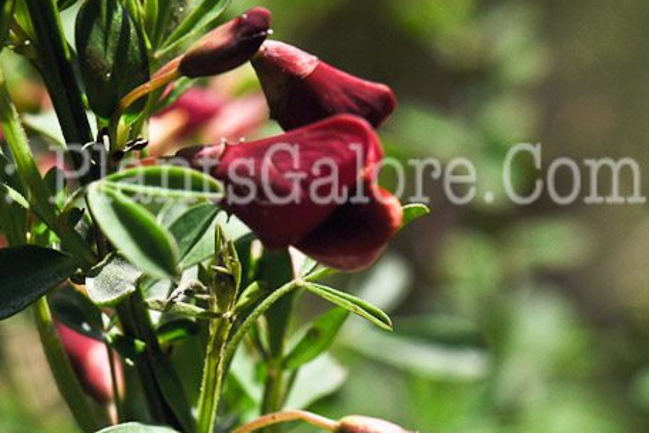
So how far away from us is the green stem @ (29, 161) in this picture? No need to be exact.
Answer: around 0.12 m
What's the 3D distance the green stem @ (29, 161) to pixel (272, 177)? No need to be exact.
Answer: around 0.02 m
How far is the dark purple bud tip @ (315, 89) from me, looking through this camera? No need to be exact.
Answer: around 0.12 m
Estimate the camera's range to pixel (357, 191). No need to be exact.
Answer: around 0.11 m
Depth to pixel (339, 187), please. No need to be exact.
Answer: around 0.11 m
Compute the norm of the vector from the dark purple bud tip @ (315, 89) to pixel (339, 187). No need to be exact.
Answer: around 0.01 m
